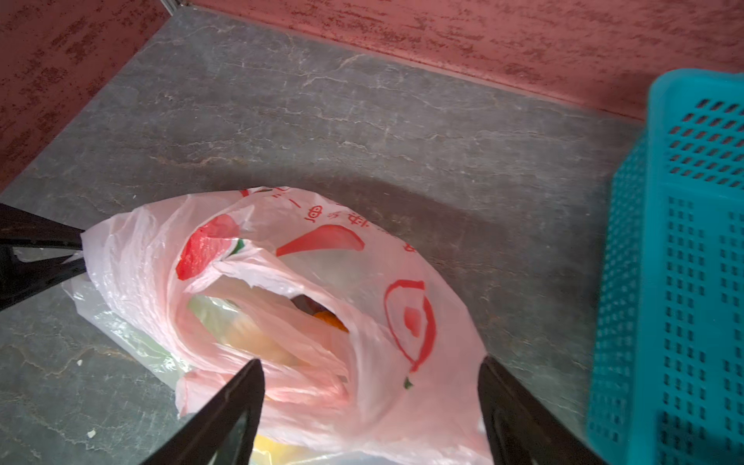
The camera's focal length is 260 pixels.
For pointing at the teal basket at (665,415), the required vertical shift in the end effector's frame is down.
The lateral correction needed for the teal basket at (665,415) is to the right.
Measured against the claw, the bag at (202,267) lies left.
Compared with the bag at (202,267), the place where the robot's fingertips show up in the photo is lower.
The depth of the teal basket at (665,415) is 156 mm.
